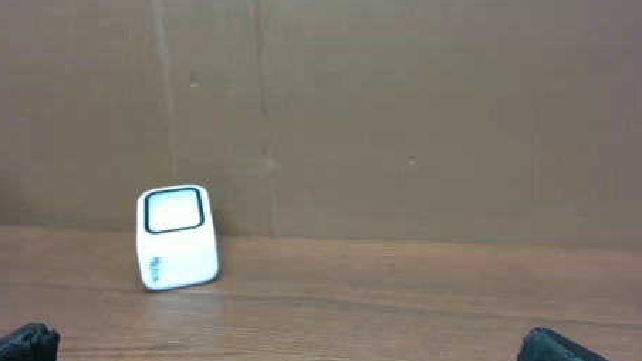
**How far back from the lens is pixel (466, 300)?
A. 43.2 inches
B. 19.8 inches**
B. 19.8 inches

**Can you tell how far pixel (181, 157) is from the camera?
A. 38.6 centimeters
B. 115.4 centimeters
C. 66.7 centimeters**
C. 66.7 centimeters

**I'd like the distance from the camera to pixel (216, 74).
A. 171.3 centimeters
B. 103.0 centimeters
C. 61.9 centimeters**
C. 61.9 centimeters

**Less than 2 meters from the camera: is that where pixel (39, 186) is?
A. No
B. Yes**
B. Yes

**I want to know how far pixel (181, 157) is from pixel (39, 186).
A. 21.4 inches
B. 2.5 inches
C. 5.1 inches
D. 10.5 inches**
D. 10.5 inches

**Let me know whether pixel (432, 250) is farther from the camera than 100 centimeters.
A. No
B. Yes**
A. No

